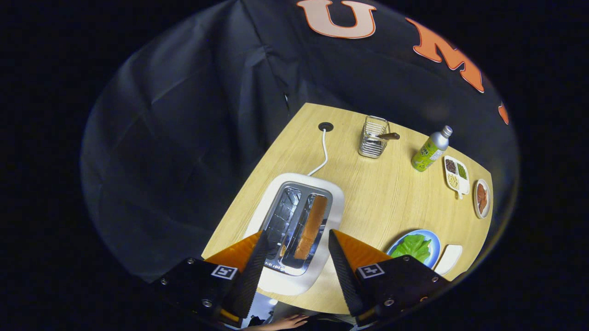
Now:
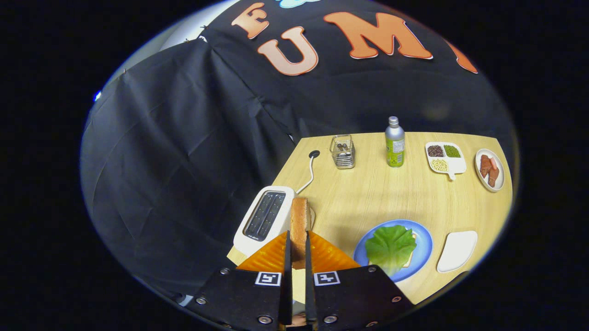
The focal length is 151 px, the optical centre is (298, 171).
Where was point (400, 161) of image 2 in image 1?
[426, 167]
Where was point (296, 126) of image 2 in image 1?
[297, 87]
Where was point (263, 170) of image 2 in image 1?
[244, 131]
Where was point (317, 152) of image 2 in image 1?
[330, 126]
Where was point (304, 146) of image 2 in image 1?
[311, 114]
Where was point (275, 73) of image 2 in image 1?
[302, 29]
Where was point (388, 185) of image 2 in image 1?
[411, 189]
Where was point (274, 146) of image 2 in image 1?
[264, 104]
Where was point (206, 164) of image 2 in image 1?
[175, 118]
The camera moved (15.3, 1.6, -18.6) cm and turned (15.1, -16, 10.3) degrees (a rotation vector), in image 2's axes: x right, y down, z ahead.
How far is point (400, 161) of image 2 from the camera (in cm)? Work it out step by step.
In image 1: (426, 167)
Lens distortion: too large to triangulate
Estimated depth ≈ 41.6 cm
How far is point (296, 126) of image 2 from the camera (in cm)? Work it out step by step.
In image 1: (297, 87)
Lens distortion: too large to triangulate
Estimated depth ≈ 105.7 cm
